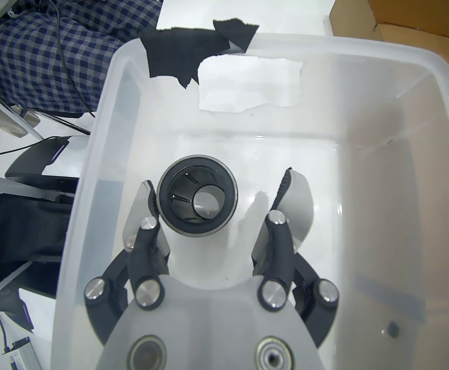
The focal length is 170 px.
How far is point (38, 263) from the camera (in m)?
0.480
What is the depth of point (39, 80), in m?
0.307
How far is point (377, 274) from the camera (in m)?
0.109
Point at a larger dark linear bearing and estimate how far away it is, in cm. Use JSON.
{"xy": [198, 177], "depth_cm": 12.6}
